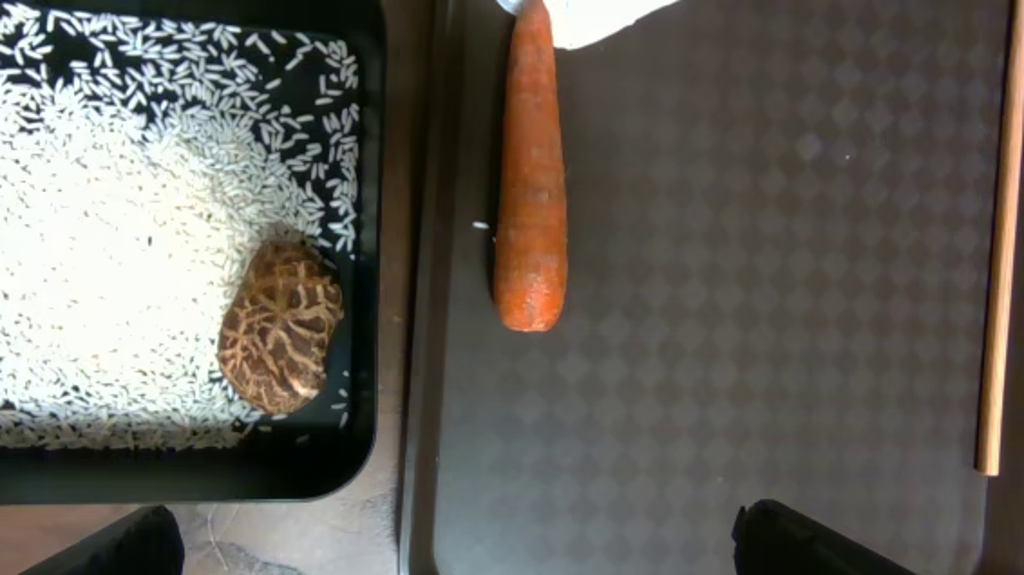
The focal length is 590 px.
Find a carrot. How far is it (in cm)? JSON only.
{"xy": [534, 223], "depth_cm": 22.4}
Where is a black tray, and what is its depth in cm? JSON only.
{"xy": [751, 369], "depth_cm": 26.7}
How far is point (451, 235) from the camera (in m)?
0.245
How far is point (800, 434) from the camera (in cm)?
27.1
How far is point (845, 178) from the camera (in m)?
0.272
